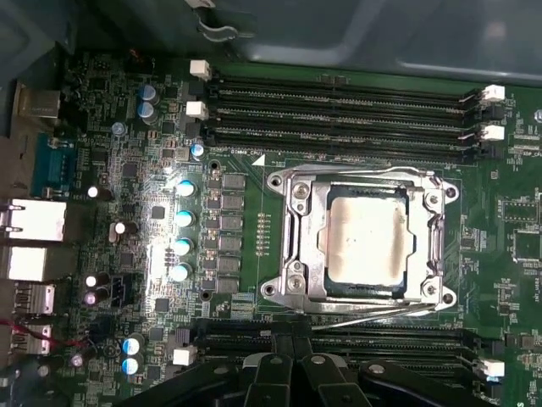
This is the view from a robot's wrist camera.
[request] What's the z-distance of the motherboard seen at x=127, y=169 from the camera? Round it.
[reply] about 17 centimetres
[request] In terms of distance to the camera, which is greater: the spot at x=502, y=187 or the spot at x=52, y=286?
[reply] the spot at x=502, y=187
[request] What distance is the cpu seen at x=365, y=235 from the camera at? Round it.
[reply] about 17 centimetres
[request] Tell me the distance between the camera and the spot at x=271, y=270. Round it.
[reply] about 17 centimetres
